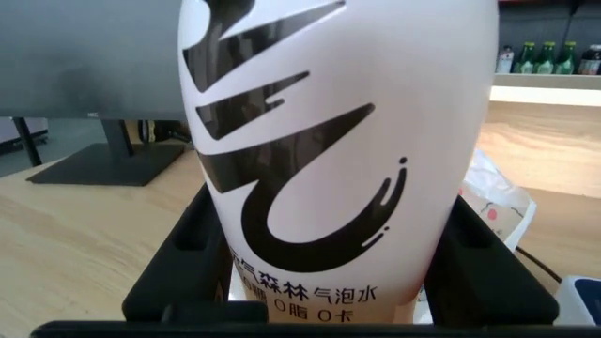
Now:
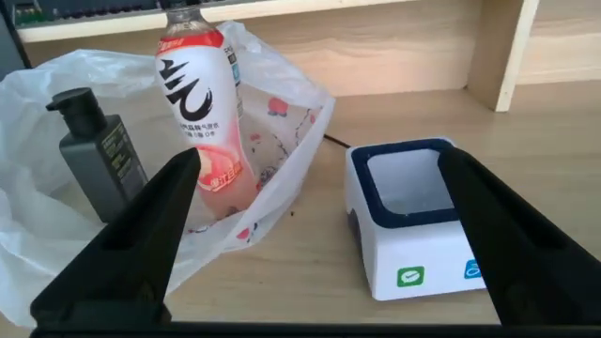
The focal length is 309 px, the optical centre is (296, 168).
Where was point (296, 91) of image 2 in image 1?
[486, 183]
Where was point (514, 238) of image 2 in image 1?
on the gripper
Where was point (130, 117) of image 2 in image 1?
hidden
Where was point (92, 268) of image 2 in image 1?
on the gripper
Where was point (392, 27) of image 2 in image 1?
[586, 125]
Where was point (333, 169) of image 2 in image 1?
hidden
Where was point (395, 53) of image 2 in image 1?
[583, 152]
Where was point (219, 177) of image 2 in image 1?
hidden
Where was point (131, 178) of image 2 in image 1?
hidden
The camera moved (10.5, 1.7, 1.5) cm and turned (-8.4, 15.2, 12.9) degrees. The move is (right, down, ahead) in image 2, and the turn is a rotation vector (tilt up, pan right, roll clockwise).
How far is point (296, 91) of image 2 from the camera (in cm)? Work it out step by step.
In image 1: (486, 183)
Lens distortion: small
Corrected for the turn = (486, 183) rotated by (8.4, -15.2, -12.9) degrees = (383, 109)
Shift in x = 383 - 296 = 87 px
Pixels from centre = 383 - 296 = 87 px
Depth = (focal length * move right - pixels from centre * move ahead) / shift = (309 * 10.5 - 87 * 1.5) / 87 = (3244.5 - 130.5) / 87 = 3114 / 87 = 35.8 cm
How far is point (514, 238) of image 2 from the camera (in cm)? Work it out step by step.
In image 1: it moves with the camera, so can't triangulate
Estimated depth: about 7.9 cm
